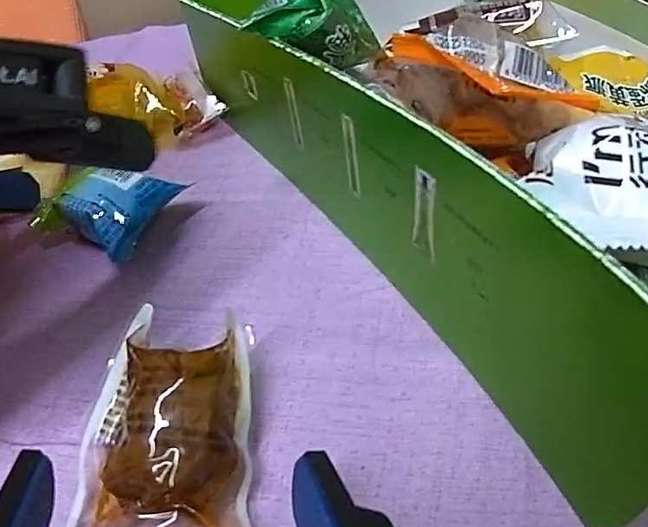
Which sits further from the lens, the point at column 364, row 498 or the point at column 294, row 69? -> The point at column 294, row 69
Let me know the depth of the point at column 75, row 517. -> 4.9 inches
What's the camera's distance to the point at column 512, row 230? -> 4.5 inches
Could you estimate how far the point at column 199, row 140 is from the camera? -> 10.5 inches
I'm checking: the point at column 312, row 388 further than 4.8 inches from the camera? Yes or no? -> Yes
